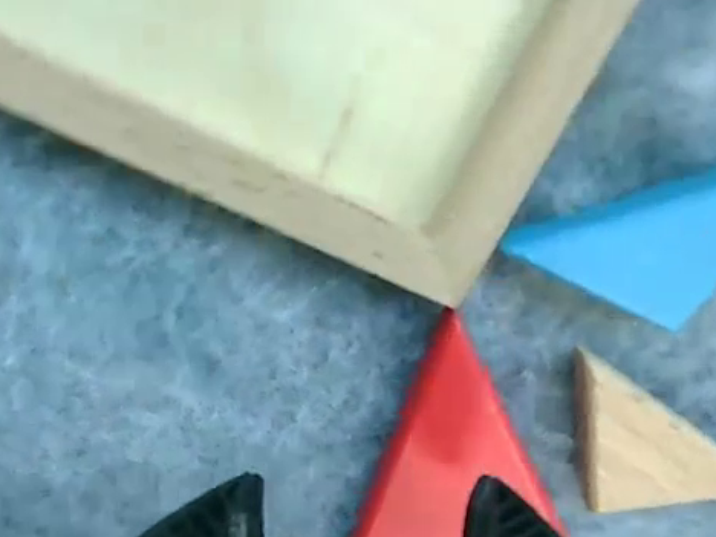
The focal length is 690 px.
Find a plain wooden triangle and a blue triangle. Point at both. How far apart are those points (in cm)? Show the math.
Plain wooden triangle: at (647, 458), depth ≈ 12.8 cm
Blue triangle: at (654, 251), depth ≈ 10.9 cm
Difference across the image ≈ 3.6 cm
Depth difference = 12.8 - 10.9 = 1.9 cm
Distance = sqrt(difference across the image^2 + depth difference^2) = sqrt(3.6^2 + 1.9^2) = 4.1 cm
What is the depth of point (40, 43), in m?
0.105
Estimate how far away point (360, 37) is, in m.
0.105
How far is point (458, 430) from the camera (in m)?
0.130
